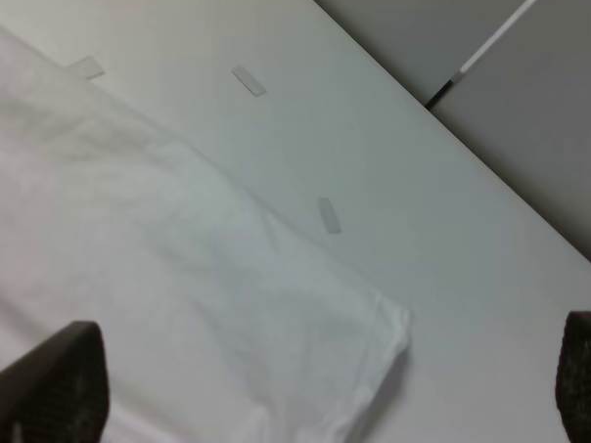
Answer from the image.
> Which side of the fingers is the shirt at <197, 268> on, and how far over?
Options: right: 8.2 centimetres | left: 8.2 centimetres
left: 8.2 centimetres
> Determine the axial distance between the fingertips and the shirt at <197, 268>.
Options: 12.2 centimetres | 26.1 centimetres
26.1 centimetres
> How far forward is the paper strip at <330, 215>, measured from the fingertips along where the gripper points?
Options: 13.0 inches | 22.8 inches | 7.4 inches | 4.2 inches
13.0 inches
